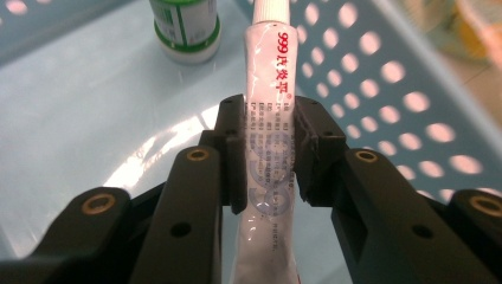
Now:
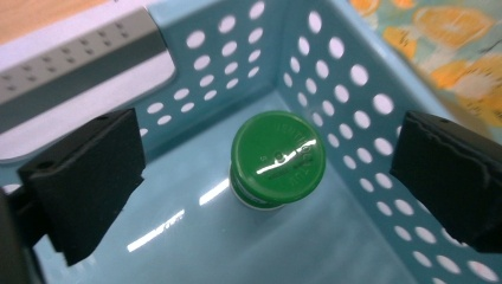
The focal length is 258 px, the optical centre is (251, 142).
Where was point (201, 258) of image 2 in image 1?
[131, 103]
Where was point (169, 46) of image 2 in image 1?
out of view
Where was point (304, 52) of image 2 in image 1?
out of view
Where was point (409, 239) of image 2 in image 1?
[311, 73]
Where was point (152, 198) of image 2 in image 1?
[84, 54]
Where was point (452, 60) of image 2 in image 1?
out of view
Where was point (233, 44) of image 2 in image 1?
out of view
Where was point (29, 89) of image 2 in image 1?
out of view
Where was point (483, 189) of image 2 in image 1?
on the gripper
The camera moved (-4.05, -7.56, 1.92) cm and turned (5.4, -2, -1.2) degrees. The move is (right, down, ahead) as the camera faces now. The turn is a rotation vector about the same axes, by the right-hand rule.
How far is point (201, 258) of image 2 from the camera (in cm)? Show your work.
In image 1: (131, 103)
Lens distortion: small
Without the rotation = (131, 103) rotated by (-5.4, 2, 1.2) degrees = (143, 126)
Parallax in y = 126 - 258 = -132 px
Pixels from centre = 126 - 142 = -16 px
Depth = (focal length · move down - pixels from centre · move ahead) / parallax = (258 · (-7.56) - (-16) · 1.92) / (-132) = (-1950.48 - (-30.72)) / (-132) = -1919.76 / (-132) = 14.5 cm
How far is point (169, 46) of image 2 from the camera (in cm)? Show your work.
In image 1: out of view, so can't triangulate
Depth ≈ 10.2 cm
